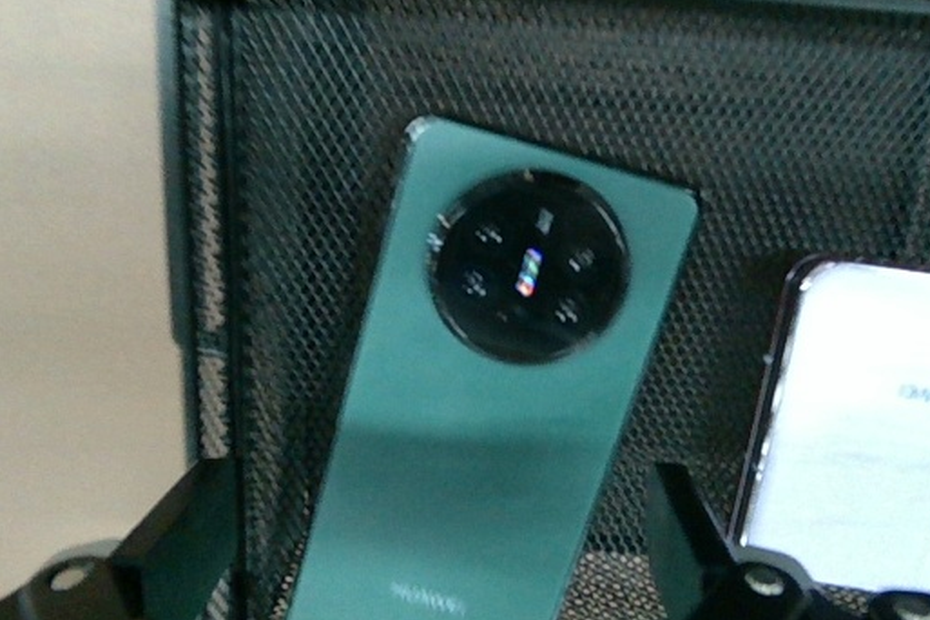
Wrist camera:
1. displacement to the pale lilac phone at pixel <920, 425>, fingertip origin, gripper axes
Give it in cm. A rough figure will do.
Right by 11 centimeters / up by 1 centimeter / forward by 0 centimeters
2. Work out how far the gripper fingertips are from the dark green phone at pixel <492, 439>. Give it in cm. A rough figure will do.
2 centimeters
